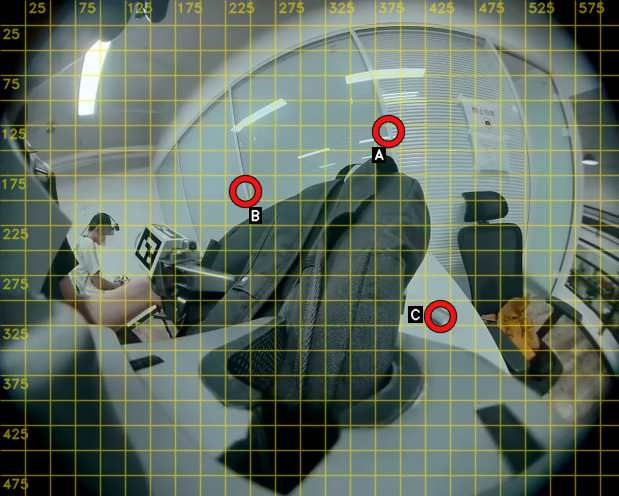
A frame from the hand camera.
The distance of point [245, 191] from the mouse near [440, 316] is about 1417 mm.
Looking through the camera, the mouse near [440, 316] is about 345 mm away.
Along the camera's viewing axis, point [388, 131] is 658 mm out.
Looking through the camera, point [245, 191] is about 1128 mm away.
